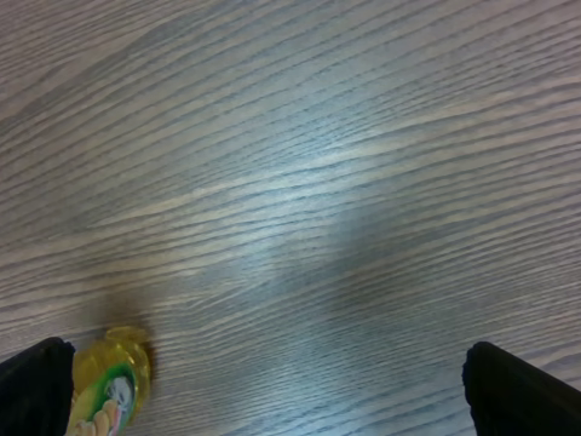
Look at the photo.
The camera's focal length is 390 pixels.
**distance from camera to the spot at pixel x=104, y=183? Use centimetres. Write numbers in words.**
twenty-eight centimetres

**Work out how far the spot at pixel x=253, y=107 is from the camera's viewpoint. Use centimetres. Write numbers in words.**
twenty-six centimetres

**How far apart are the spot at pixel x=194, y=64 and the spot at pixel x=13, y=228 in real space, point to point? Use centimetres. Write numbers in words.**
eighteen centimetres

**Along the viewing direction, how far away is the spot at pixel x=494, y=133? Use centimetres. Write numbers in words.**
twenty-five centimetres

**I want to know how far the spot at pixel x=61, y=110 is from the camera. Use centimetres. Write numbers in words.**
twenty-eight centimetres

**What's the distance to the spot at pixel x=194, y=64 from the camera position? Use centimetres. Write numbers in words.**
twenty-seven centimetres

